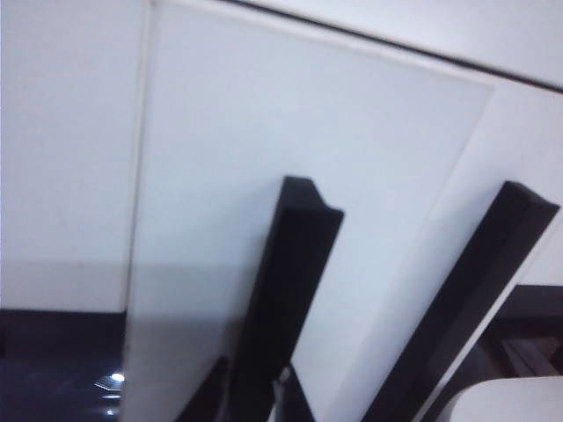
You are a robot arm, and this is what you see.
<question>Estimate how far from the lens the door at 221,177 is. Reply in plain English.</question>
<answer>I'd say 0.095 metres.</answer>
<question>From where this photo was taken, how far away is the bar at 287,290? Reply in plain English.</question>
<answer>Around 0.092 metres.</answer>
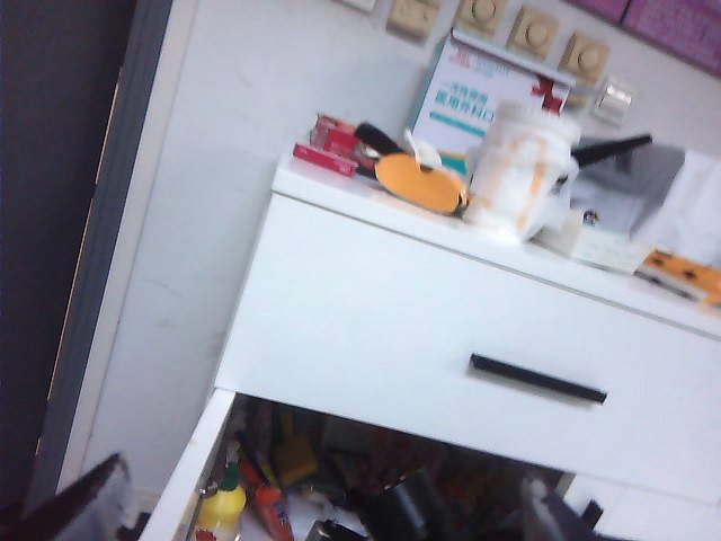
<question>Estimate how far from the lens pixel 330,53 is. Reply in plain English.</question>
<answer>I'd say 1.035 metres.</answer>
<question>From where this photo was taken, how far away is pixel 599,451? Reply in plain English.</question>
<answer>Around 0.555 metres.</answer>
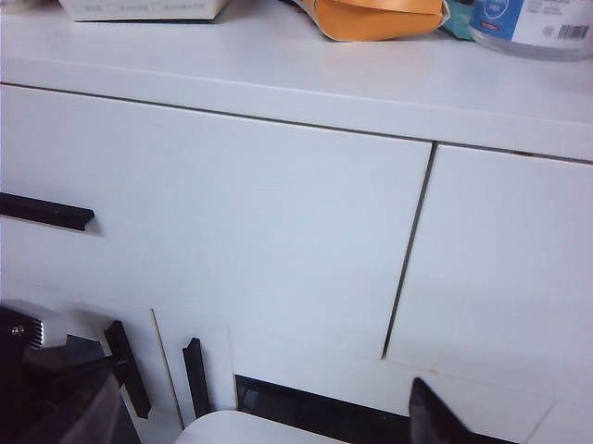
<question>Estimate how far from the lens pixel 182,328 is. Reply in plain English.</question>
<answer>I'd say 0.370 metres.</answer>
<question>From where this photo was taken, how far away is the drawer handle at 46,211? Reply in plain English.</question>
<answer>Around 0.302 metres.</answer>
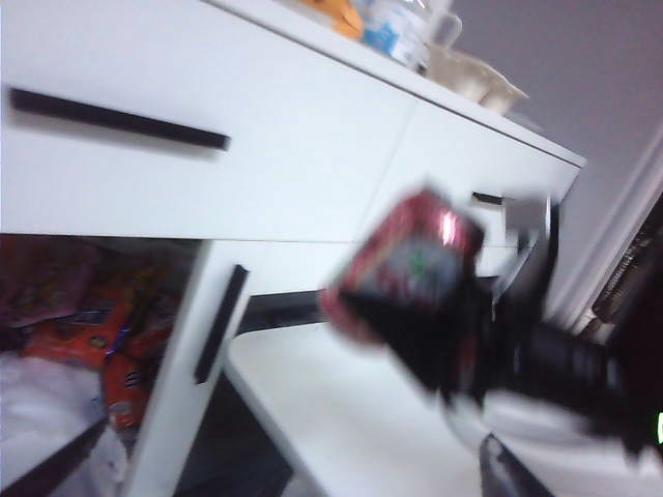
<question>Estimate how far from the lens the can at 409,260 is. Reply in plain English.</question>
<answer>I'd say 0.271 metres.</answer>
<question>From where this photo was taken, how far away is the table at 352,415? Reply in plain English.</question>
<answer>Around 0.476 metres.</answer>
